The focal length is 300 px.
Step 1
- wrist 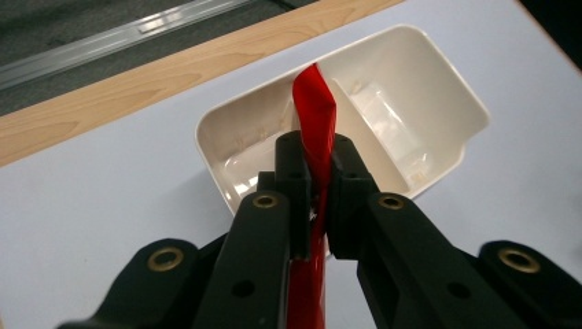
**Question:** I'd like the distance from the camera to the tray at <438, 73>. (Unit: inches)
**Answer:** Judging by eye, the tray at <438, 73> is 11.2 inches from the camera.

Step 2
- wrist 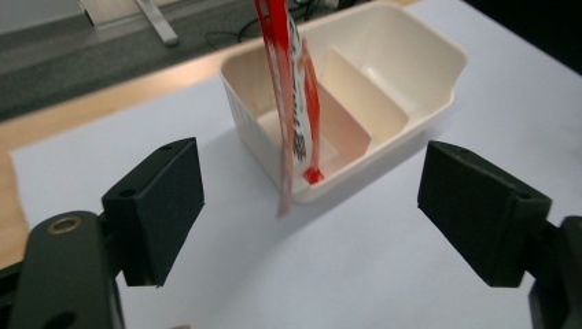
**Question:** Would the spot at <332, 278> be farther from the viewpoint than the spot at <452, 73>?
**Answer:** no

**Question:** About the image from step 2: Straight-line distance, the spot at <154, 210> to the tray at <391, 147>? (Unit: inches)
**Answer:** Measured in 3D, the distance from the spot at <154, 210> to the tray at <391, 147> is 10.8 inches.

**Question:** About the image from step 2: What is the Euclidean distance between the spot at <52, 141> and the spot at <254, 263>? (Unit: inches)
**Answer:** The straight-line distance between the spot at <52, 141> and the spot at <254, 263> is 10.0 inches.

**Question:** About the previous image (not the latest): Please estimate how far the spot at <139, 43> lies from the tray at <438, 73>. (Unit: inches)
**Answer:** The vector from the spot at <139, 43> to the tray at <438, 73> has a length of 42.9 inches.

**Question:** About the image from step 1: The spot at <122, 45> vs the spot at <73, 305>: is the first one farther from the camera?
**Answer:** yes

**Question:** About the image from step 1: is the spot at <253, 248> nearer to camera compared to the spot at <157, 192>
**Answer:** yes

